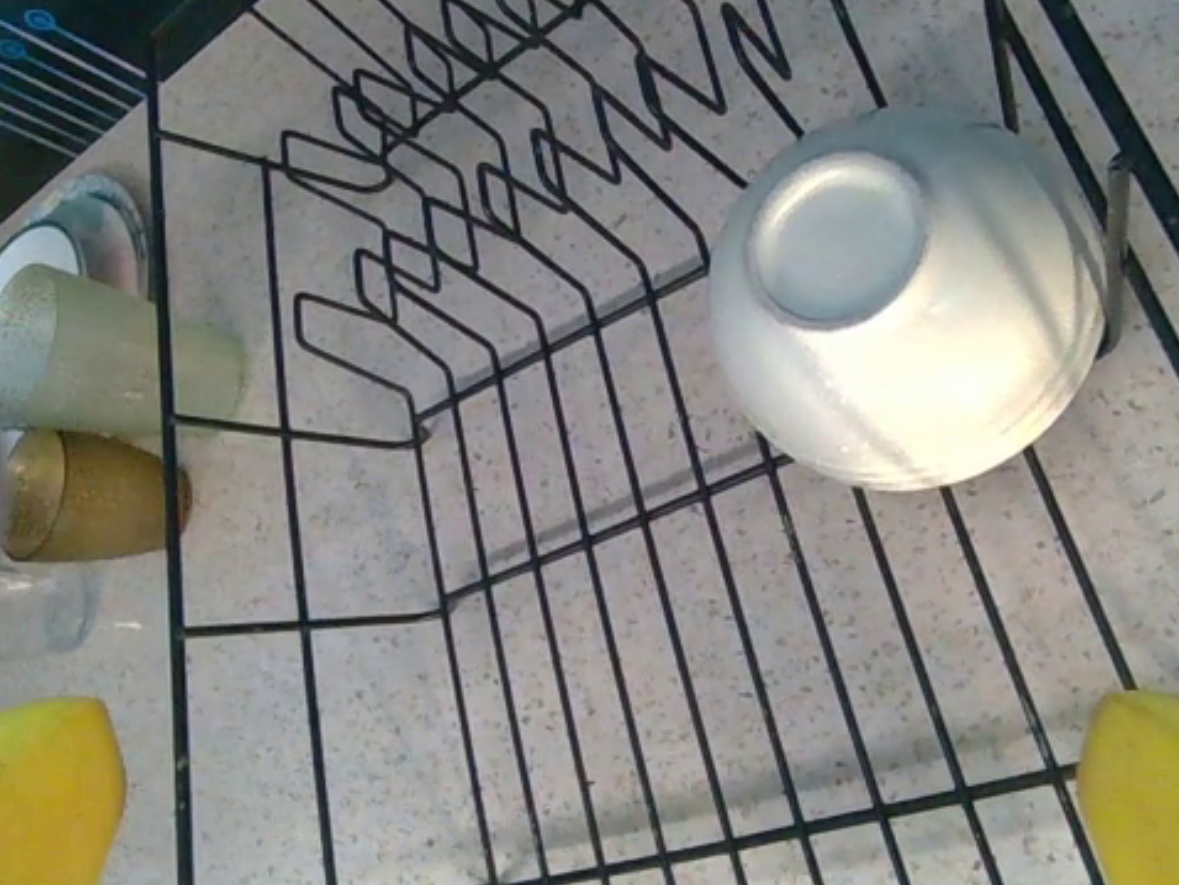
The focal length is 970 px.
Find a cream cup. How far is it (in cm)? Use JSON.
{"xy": [913, 304], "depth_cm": 23.9}
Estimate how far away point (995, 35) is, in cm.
26.4
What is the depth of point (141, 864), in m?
0.506
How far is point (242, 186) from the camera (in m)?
0.587
